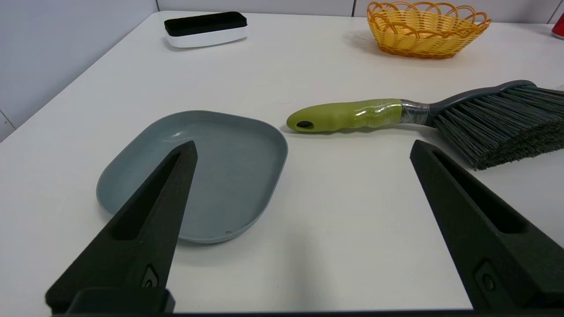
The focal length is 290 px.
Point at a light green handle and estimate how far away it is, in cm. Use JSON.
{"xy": [376, 112], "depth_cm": 28.3}
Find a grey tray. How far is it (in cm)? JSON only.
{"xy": [241, 145], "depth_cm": 26.5}
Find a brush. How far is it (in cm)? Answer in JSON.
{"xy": [498, 122], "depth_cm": 25.0}
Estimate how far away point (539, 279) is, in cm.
6.2
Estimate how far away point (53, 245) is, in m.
0.19
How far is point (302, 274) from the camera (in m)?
0.18
